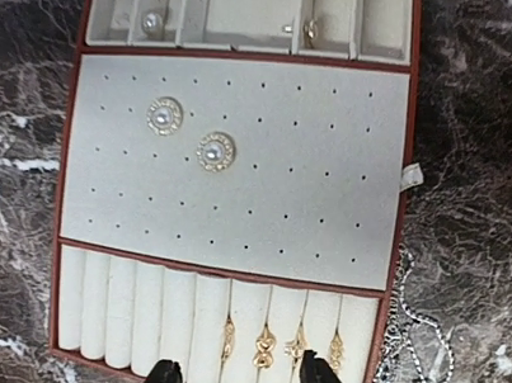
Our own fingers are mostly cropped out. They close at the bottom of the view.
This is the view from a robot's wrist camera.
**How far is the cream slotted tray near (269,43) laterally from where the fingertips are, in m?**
0.013 to the right

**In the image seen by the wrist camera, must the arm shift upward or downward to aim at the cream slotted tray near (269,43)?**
up

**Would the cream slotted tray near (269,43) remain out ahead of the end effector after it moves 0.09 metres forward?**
Yes.

